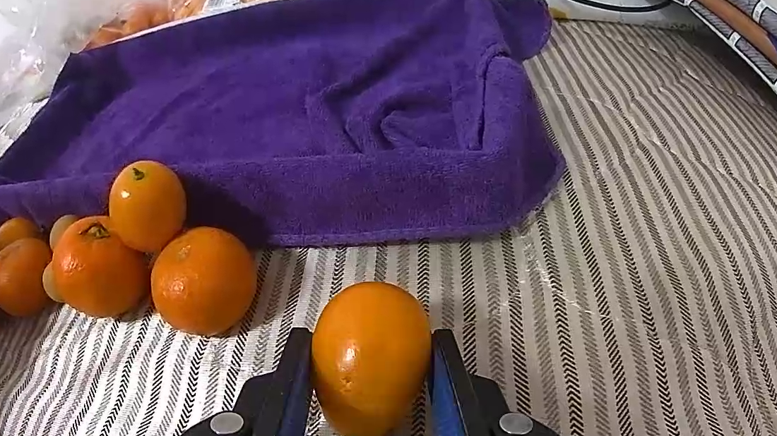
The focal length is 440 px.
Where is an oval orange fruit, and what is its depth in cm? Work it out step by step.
Pixel: (371, 338)
Edge pixels: (311, 361), (429, 361)
Apparent span = 429 - 311 = 118 px
True span ≈ 2.9 cm
Distance from the camera = focal length · true span / apparent span = 440 · 2.9 / 118 = 10.8 cm
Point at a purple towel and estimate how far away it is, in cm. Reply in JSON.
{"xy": [364, 115], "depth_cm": 21.1}
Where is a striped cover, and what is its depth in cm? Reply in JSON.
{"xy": [698, 297], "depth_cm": 12.5}
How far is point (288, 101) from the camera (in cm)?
24.7
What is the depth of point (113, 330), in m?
0.159
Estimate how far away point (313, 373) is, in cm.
10.3
